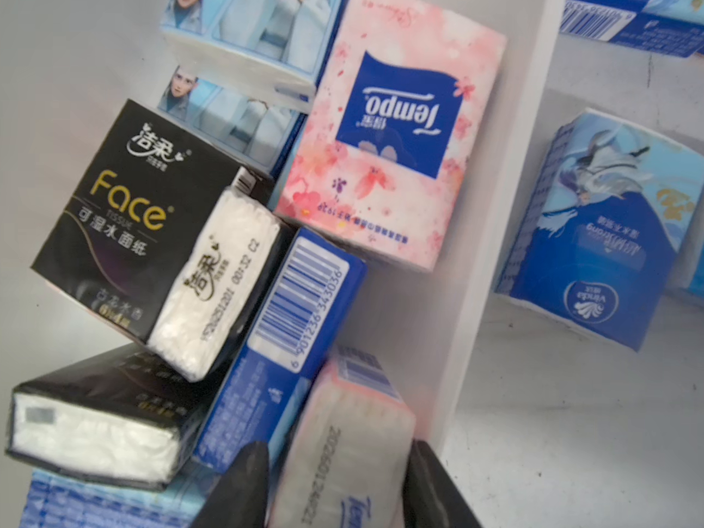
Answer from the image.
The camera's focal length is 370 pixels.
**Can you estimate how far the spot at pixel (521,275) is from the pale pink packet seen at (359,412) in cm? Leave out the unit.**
10

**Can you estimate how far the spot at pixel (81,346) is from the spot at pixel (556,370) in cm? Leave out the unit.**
21

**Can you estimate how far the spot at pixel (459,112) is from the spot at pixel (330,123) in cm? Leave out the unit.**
4

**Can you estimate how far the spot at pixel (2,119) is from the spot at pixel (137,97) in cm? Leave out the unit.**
6

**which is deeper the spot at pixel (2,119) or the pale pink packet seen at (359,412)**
spot at pixel (2,119)

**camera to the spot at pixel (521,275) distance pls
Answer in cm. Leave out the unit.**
15

